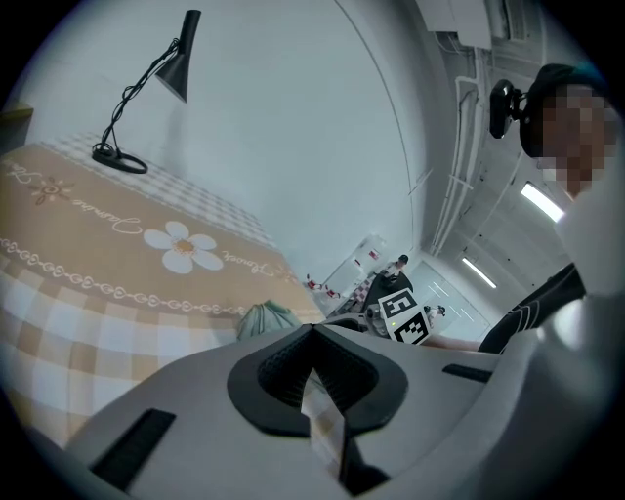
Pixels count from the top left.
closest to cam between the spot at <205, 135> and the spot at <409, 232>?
The spot at <205, 135>.
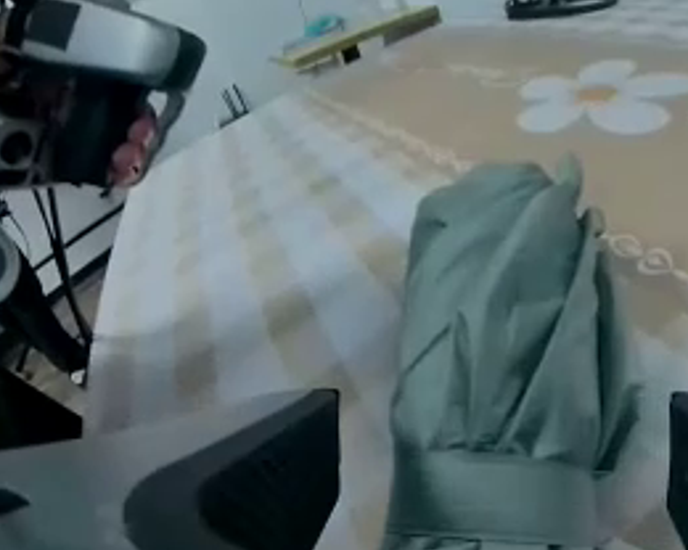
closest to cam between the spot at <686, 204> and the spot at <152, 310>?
The spot at <686, 204>.
